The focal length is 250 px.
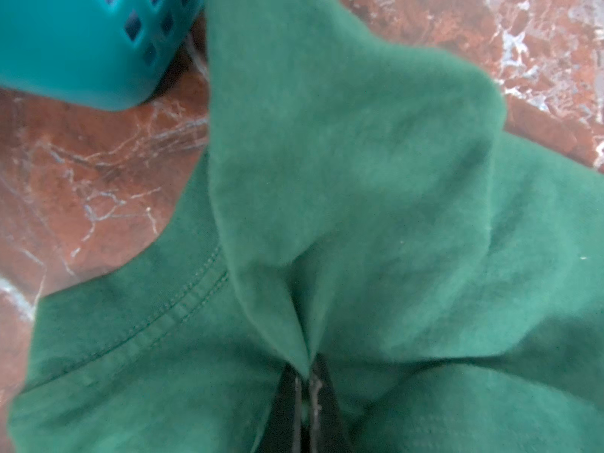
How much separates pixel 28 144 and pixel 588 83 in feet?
0.759

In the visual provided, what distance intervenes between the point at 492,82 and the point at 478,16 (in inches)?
1.16

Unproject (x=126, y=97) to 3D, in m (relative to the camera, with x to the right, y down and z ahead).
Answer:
(-0.055, -0.038, 0.081)

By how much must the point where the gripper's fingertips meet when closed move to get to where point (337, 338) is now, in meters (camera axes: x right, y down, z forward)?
(0.013, -0.010, 0.003)

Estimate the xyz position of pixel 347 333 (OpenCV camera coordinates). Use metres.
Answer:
(0.017, 0.038, 0.097)

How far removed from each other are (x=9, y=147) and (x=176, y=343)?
0.297 feet

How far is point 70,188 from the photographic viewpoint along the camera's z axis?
0.313 feet

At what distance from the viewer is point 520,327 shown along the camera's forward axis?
0.094 metres

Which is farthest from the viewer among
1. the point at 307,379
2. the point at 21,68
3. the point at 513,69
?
the point at 513,69

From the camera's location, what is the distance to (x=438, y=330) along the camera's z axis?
0.094m

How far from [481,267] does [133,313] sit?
0.130 meters

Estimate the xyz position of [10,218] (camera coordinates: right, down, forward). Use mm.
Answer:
(-106, -3, 94)

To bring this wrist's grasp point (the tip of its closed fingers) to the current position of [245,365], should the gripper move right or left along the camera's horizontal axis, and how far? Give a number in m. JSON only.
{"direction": "left", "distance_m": 0.022}

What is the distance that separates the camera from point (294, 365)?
0.086 meters

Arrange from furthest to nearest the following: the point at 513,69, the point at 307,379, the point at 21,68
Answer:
the point at 513,69, the point at 307,379, the point at 21,68

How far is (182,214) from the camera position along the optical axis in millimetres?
98

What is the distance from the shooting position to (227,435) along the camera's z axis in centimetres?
9.3

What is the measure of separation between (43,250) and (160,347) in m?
0.054

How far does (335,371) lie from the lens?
97 millimetres

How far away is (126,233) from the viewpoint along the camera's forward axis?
9.7 cm

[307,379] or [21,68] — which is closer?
[21,68]

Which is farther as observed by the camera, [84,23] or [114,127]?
[114,127]

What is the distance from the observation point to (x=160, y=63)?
0.085m

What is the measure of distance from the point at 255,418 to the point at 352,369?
0.039m

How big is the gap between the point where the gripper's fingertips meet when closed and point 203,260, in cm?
5.4
